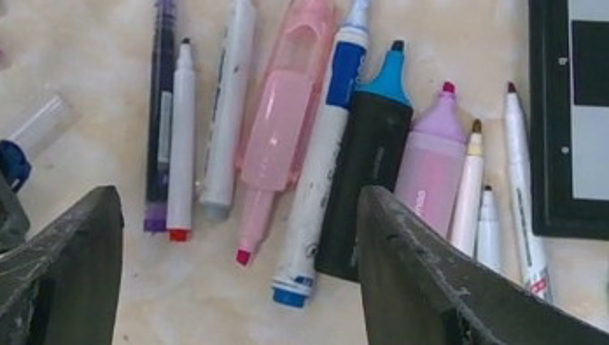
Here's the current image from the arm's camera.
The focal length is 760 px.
**Question:** Verify: pixel (405, 268) has smaller depth from the camera than pixel (594, 303). Write 1 for yes and 0 for no.
**Answer:** 1

**Question:** Would you say pixel (576, 270) is behind pixel (427, 293), depth-wise, from the camera's view? Write 1 for yes and 0 for no.
**Answer:** 1

**Question:** So how far away from us is pixel (475, 193) in this picture? Reply in plain English.
**Answer:** I'd estimate 0.309 meters.

**Question:** What's the z-distance of pixel (447, 167) from the camera? Reply in plain English.
**Answer:** Around 0.308 meters.

**Question:** What depth does the camera see pixel (181, 91) at? Reply in plain English.
**Answer:** 0.315 meters or so.

**Question:** Q: distance between pixel (427, 293) and pixel (181, 91)? Reply in plain English.
**Answer:** The distance is about 0.234 meters.

**Question:** Compute the norm of the vector from pixel (594, 303) to pixel (405, 268). Reply in plain English.
**Answer:** Roughly 0.231 meters.

